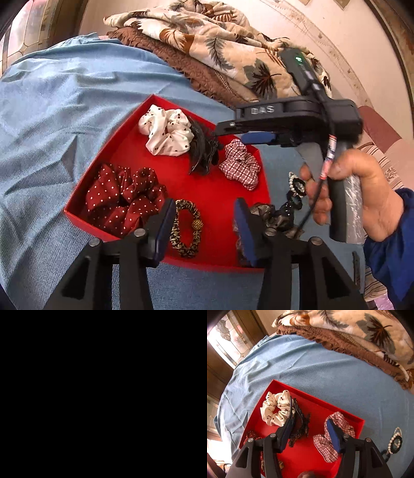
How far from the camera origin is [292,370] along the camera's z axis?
23.0 centimetres

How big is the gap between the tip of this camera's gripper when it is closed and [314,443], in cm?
5.2

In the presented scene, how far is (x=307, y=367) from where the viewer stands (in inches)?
8.93

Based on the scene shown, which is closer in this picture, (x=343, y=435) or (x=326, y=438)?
(x=343, y=435)

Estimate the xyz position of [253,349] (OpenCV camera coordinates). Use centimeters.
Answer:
(-39.0, -35.0, 36.7)

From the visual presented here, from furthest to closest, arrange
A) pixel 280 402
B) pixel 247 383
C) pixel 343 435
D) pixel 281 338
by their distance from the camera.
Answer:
1. pixel 281 338
2. pixel 247 383
3. pixel 280 402
4. pixel 343 435

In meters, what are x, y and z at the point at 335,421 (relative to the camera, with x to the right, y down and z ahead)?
(0.047, 0.039, 0.133)

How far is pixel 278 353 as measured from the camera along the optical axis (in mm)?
281

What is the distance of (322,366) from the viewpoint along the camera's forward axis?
223 millimetres

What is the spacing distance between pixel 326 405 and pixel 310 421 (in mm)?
50

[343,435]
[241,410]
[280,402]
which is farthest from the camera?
[241,410]

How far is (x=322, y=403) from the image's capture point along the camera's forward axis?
0.531 ft

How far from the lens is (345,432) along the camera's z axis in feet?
0.403

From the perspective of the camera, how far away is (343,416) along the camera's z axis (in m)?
0.132

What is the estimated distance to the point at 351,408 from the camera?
168mm

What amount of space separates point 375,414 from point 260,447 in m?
0.237

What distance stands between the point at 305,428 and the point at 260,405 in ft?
0.431

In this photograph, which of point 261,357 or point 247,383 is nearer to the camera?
point 247,383

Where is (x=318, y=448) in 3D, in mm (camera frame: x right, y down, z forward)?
(17, 91, 128)

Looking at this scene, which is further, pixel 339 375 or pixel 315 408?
pixel 339 375

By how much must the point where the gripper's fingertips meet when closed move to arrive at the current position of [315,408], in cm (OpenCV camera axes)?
(1.2, -1.6, 5.1)

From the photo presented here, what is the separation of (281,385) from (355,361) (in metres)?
0.256

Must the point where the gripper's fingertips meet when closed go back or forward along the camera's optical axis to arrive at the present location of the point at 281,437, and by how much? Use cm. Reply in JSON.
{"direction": "back", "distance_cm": 5.5}

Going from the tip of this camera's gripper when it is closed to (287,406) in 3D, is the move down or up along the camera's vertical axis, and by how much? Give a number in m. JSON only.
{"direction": "up", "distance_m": 0.021}

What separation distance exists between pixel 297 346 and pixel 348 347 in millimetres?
196

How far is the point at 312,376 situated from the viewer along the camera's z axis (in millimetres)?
216

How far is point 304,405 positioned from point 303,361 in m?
0.154
